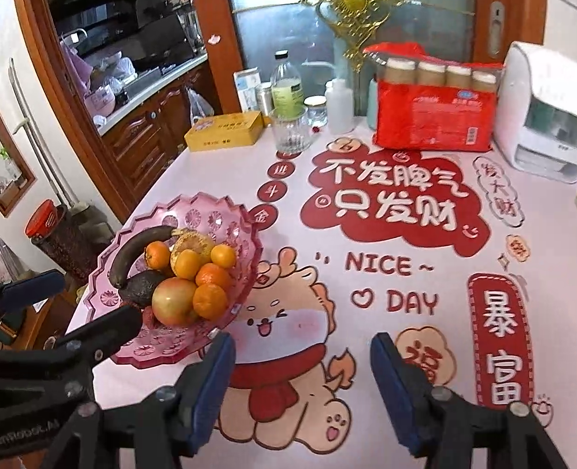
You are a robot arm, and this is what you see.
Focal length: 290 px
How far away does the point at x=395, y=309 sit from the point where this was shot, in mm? roughly 330 millimetres
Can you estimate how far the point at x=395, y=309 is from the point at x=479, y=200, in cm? roughly 29.3 centimetres
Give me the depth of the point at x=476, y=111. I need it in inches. roughly 18.4 inches
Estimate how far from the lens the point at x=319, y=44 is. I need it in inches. roughly 24.3 inches
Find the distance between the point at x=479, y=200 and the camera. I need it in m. roughly 0.437 metres
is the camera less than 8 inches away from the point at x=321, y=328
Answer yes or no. no
